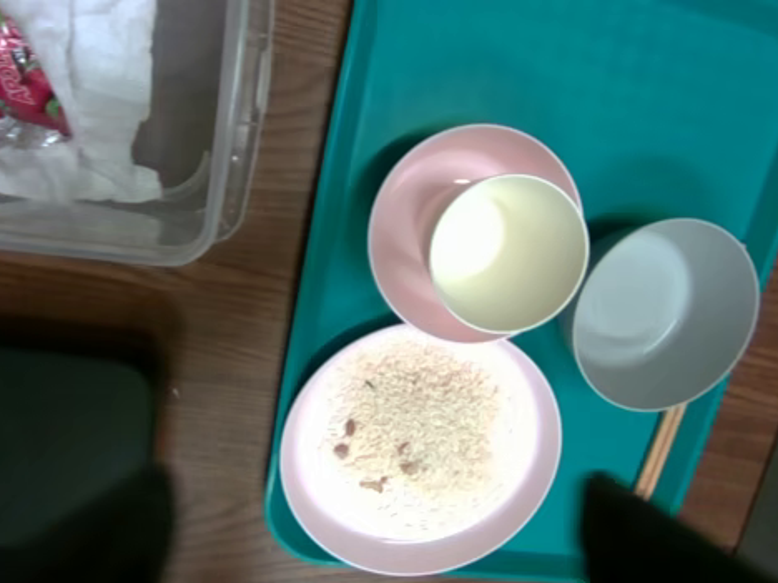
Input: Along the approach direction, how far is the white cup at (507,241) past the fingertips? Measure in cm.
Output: 22.9 cm
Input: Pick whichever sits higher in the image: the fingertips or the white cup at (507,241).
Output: the white cup at (507,241)
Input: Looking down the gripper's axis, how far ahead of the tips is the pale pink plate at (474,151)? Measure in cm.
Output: 22.1 cm
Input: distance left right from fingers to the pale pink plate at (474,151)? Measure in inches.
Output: 2.0 in right
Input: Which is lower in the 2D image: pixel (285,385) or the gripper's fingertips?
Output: the gripper's fingertips
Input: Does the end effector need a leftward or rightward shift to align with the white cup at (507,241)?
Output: right
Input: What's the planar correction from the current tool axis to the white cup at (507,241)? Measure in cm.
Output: 7.5 cm right, then 3.6 cm down
